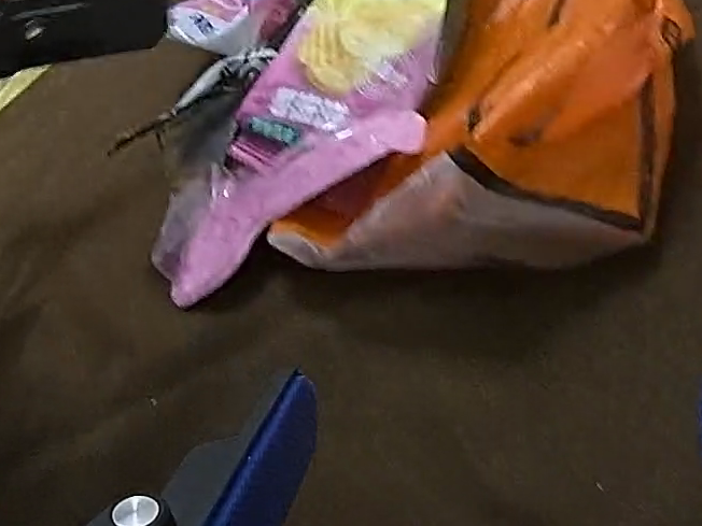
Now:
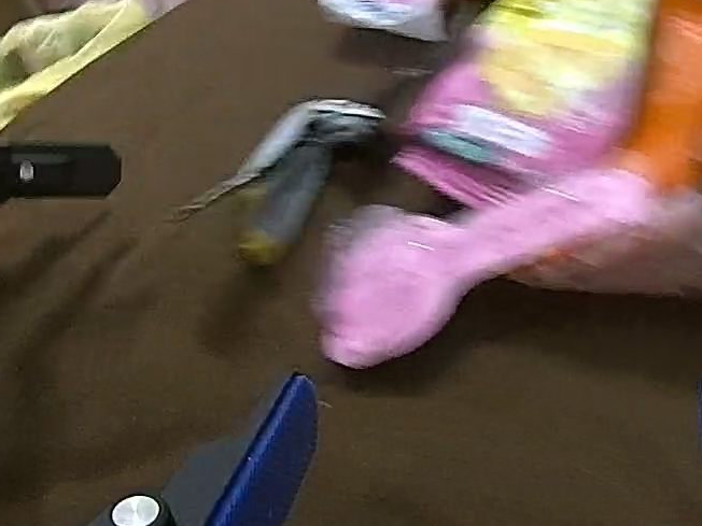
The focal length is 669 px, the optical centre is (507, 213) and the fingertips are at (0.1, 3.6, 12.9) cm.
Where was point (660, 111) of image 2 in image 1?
[471, 72]
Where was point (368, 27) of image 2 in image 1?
[193, 46]
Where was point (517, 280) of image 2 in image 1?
[302, 262]
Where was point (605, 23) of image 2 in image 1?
out of view
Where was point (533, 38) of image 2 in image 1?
[356, 12]
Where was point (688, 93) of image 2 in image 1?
[505, 50]
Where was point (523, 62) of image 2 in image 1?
[339, 38]
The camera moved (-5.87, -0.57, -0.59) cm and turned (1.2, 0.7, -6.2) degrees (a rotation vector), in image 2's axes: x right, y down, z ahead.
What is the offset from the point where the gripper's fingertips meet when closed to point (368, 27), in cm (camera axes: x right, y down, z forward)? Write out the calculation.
Match in image 1: (193, 46)
Lens distortion: too large to triangulate
Depth by eye ≈ 28.0 cm
Right of the camera ≈ -6.1 cm
Down from the camera ≈ -8.1 cm
From the fingertips = (right, down, depth) - fingertips = (-6.1, -8.1, 28.0) - (0.1, 3.6, 12.9) = (-6.2, -11.7, 15.1) cm
Between the fingers? no
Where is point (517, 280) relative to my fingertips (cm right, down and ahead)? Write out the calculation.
Match in image 1: (302, 262)
Lens distortion: small
With the camera's turn undone = (302, 262) rotated by (-1.2, -0.7, 6.2) degrees = (288, 253)
Parallax in x = 288 - 517 = -229 px
Pixels from centre = 288 - 507 = -219 px
Depth = (focal length × move right - pixels from centre × move ahead) / parallax = (669 × (-5.87) - (-219) × (-0.59)) / (-229) = (-3927.03 - 129.21) / (-229) = -4056.24 / (-229) = 17.7 cm
Right of the camera = (x - centre x) × depth / focal length = (517 - 507) × 17.7 / 669 = 0.3 cm
Down from the camera = (y - centre y) × depth / focal length = (280 - 213) × 17.7 / 669 = 1.8 cm
From the fingertips = (right, down, depth) - fingertips = (0.3, 1.8, 17.7) - (0.1, 3.6, 12.9) = (0.2, -1.8, 4.8) cm
Between the fingers? no
